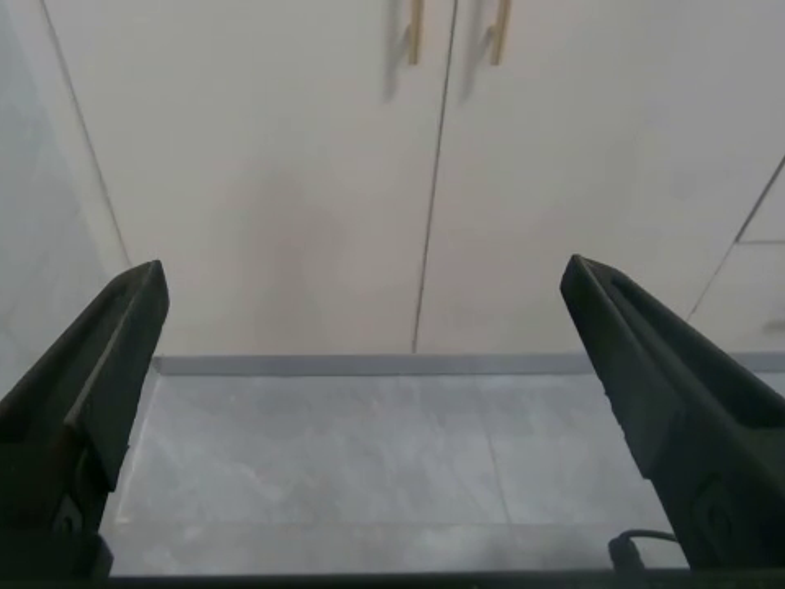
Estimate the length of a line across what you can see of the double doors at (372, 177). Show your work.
Real size ≈ 76.5 cm
Opposite edges: (105, 177), (767, 177)
Size in the image = 767 − 105 = 662 px
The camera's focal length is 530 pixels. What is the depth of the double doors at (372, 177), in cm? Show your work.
Distance = focal length × real size ÷ size in the image = 530 × 76.5 ÷ 662 = 61.2 cm
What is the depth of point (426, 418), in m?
0.833
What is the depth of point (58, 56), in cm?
51.5
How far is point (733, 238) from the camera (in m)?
0.667
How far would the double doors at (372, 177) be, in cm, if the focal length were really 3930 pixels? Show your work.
Distance = focal length × real size ÷ size in the image = 3930 × 76.5 ÷ 662 = 454.1 cm
